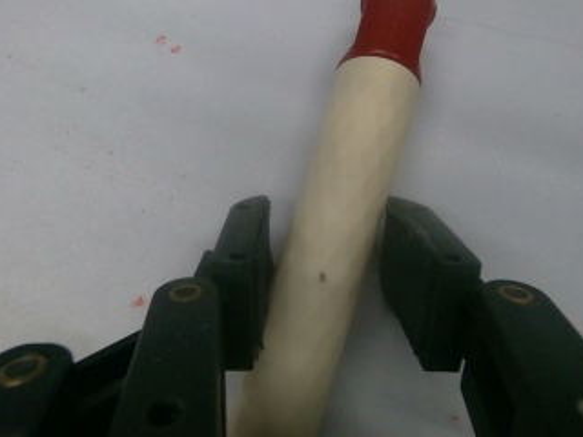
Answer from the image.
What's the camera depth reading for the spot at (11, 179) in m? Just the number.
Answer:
0.119
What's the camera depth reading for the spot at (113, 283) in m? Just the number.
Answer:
0.111
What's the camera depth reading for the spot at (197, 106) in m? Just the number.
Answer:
0.123
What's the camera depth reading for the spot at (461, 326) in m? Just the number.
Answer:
0.072
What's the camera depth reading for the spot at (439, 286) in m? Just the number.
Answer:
0.070
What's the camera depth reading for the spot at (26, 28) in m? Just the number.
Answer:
0.131
